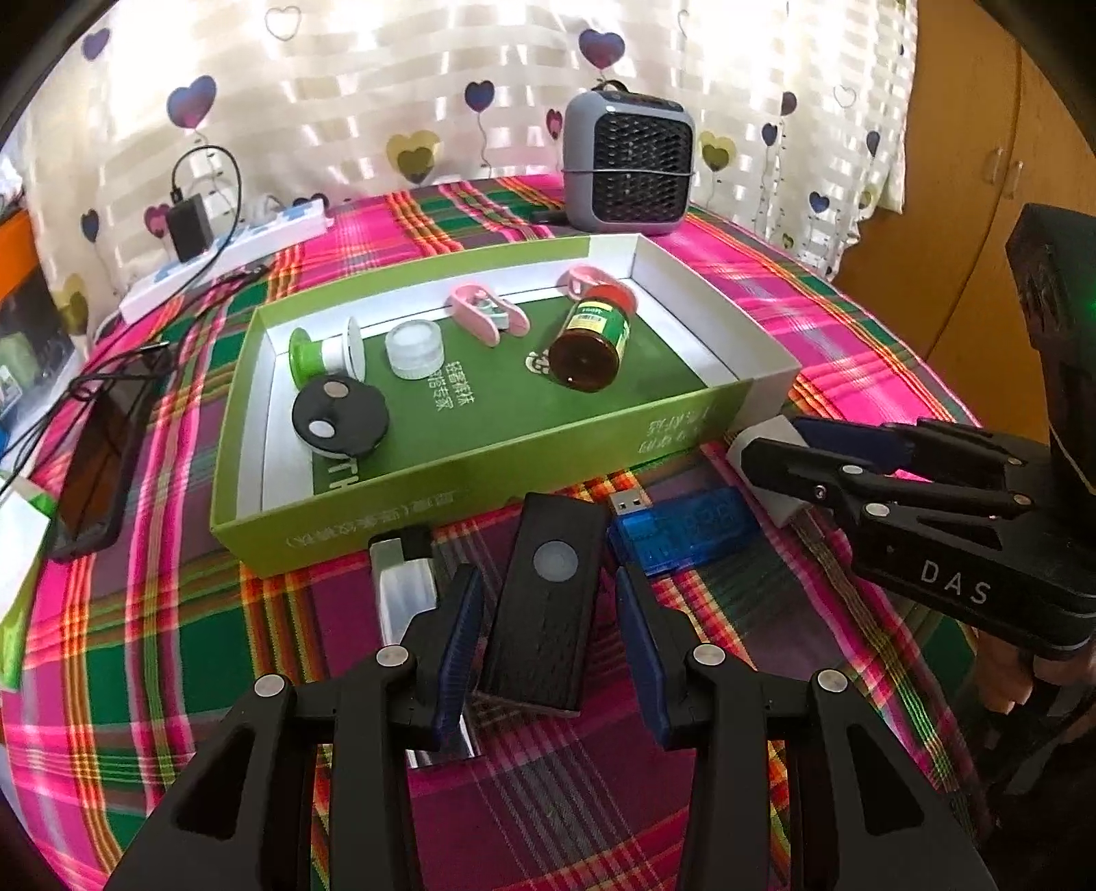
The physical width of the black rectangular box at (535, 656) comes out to 1.0 inches.
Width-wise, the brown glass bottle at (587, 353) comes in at 1.1 inches.
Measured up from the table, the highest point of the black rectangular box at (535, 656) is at 0.8 inches.
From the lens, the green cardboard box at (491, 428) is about 6.8 inches away.
